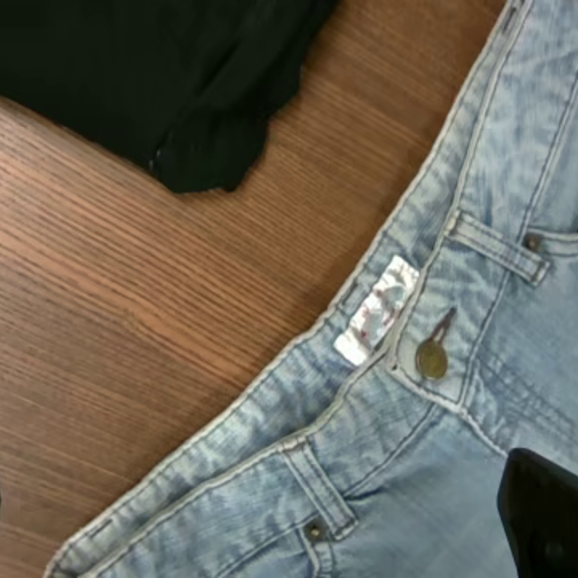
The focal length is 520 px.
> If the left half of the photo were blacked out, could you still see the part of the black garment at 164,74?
No
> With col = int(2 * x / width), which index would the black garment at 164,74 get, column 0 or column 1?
Column 0
